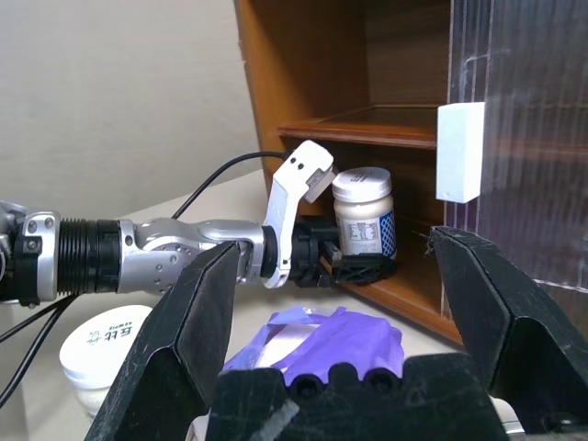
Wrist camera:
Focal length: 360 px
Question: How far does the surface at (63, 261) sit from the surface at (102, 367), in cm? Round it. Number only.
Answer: 9

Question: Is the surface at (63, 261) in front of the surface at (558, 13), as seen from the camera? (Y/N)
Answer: N

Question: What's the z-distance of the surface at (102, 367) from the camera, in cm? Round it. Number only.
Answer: 18

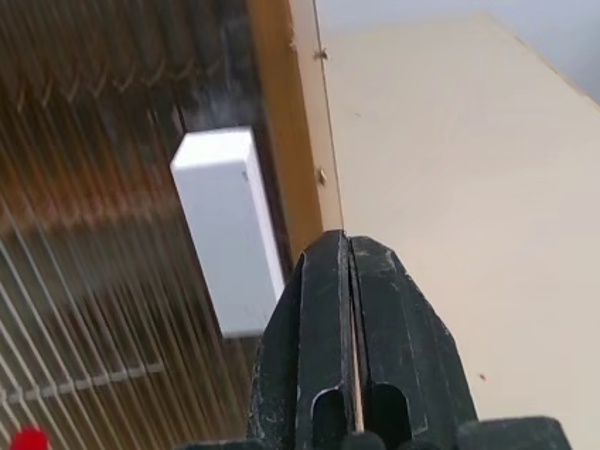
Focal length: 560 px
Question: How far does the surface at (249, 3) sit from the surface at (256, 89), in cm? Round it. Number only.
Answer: 2

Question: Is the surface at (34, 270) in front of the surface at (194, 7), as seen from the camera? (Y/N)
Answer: N

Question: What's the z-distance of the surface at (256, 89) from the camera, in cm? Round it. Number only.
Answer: 15

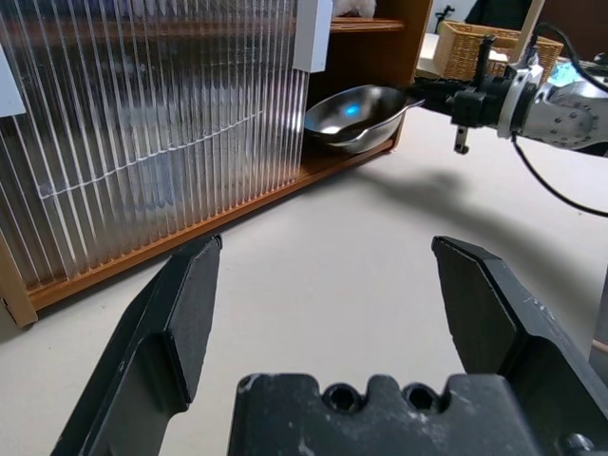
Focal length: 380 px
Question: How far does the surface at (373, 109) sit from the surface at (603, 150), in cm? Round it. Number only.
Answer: 24

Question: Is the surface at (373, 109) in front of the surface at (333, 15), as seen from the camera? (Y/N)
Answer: N

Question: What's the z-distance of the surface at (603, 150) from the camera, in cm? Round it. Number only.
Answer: 36

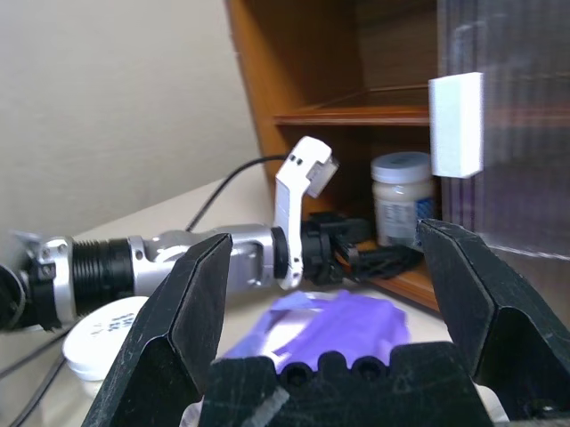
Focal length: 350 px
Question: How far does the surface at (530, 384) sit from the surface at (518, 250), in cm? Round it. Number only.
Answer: 18

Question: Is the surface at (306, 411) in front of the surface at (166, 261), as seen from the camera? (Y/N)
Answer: Y

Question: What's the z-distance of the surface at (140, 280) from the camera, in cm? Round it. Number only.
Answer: 24

